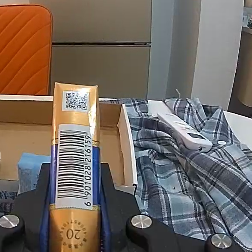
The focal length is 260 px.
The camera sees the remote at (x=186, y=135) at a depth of 34.6 cm.
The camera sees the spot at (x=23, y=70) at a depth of 64.4 cm.
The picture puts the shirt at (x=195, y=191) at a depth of 29.4 cm.
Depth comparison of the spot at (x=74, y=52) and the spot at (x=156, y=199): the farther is the spot at (x=74, y=52).
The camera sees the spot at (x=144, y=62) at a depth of 113.0 cm.
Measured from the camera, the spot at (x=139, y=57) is 111.8 cm away.
